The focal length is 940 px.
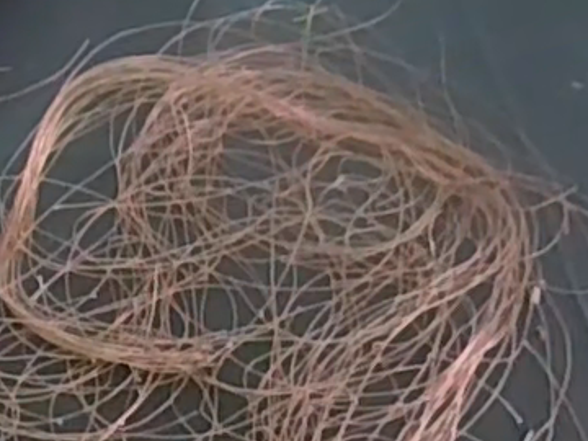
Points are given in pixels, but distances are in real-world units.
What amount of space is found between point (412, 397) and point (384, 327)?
0.024 meters

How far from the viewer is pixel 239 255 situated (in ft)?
0.949

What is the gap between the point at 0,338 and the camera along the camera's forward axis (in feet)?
0.828

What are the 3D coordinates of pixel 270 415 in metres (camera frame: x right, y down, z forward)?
(-0.006, 0.052, 0.251)

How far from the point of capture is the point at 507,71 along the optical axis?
373 millimetres

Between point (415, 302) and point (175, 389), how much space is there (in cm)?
7.5

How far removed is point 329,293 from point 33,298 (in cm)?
8.6

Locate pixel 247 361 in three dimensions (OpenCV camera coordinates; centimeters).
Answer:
(-1.3, 3.9, 26.2)

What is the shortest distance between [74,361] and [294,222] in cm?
8.3

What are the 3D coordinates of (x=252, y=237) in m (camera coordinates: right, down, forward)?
(-0.013, 0.006, 0.294)

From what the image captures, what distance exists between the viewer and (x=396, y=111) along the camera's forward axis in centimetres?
34.8

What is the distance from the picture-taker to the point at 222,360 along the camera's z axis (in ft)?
0.854

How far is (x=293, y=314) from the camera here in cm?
27.5

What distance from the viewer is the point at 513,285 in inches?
11.44

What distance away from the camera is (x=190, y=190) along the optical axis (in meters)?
0.303

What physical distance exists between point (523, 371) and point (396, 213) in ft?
0.203

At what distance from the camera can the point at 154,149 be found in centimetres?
30.9
